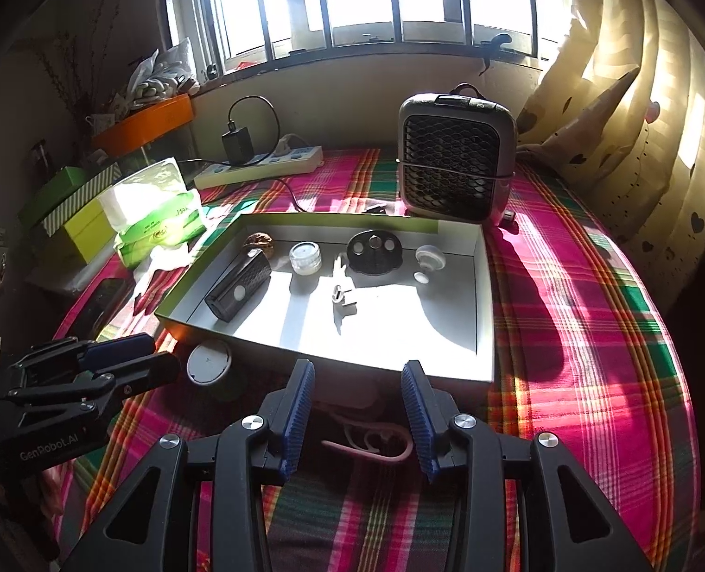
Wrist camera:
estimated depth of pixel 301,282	0.243 metres
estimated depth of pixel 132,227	0.305 metres
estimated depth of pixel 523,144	0.394 metres
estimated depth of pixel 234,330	0.212 metres
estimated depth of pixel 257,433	0.072 metres
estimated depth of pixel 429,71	0.416 metres
